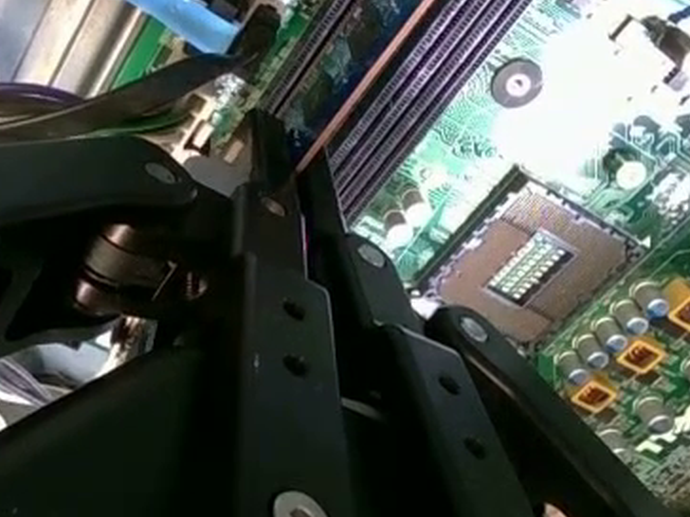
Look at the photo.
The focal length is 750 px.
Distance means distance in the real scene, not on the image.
The spot at (385, 235) and the spot at (298, 10) sit about 6.4 centimeters from each other.
From where the picture was taken, the spot at (298, 10) is about 16.1 centimeters away.
As the crow flies, the spot at (268, 190) to the spot at (533, 190) is 9.2 centimeters.
